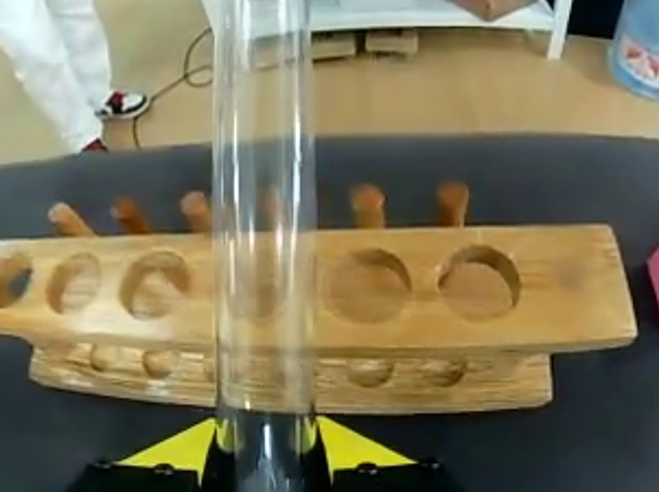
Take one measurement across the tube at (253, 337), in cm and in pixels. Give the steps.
True size: about 2.0 cm
Opposite edges: (215, 337), (311, 337)
Apparent size = 311 - 215 = 96 px
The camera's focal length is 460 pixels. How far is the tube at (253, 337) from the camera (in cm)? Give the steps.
Depth = focal length * true size / apparent size = 460 * 2.0 / 96 = 9.6 cm
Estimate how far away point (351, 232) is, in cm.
12.6
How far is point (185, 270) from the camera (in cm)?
13.2
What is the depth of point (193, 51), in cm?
167.7
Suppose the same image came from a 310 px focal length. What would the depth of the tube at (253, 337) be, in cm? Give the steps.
Depth = focal length * true size / apparent size = 310 * 2.0 / 96 = 6.5 cm
